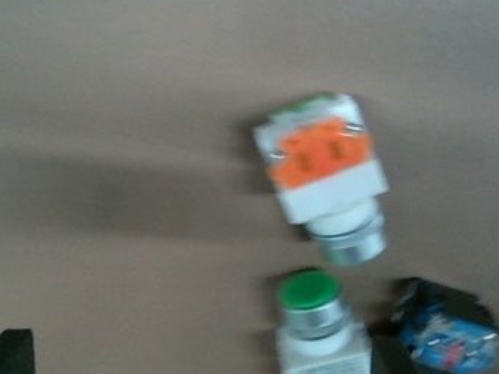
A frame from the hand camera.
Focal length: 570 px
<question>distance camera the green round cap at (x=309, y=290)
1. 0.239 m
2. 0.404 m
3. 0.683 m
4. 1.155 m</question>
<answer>1</answer>
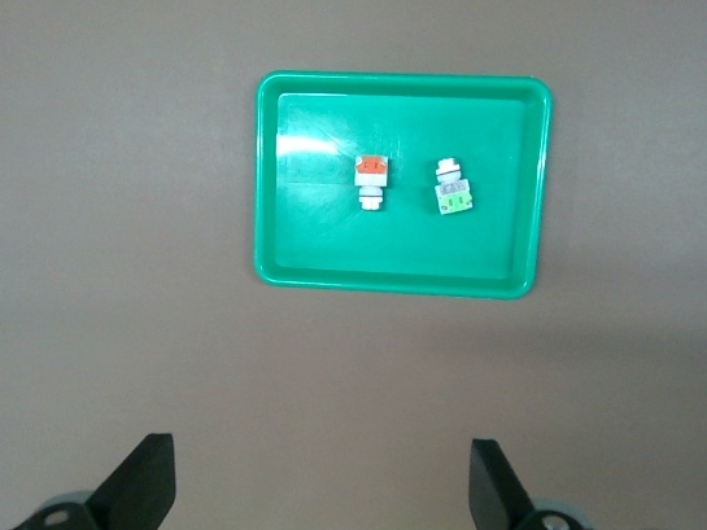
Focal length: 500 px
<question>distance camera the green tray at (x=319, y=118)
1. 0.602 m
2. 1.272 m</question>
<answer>1</answer>
